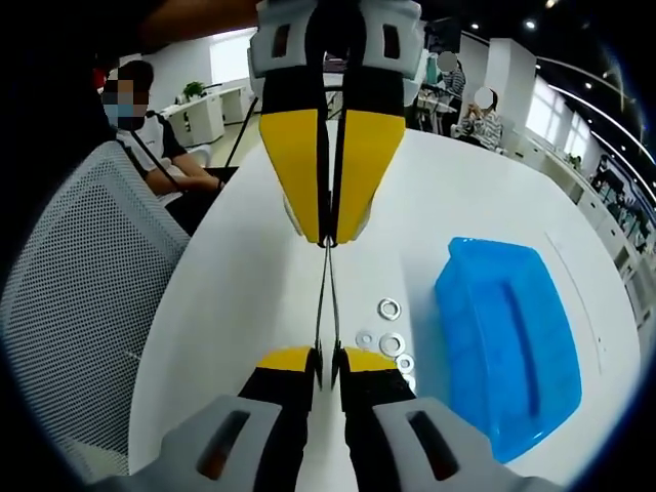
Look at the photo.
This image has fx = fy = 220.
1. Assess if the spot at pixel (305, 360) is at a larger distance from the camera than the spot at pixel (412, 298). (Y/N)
N.
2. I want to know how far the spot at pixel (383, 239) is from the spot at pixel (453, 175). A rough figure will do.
262 mm.
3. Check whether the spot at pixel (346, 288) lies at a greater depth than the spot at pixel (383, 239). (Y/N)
N.
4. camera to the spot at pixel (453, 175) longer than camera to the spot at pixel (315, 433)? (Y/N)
Y.
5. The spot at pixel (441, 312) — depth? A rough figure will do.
160 mm.
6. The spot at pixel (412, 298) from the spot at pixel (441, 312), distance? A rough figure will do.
29 mm.
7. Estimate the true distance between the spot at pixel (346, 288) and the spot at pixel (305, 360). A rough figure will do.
98 mm.
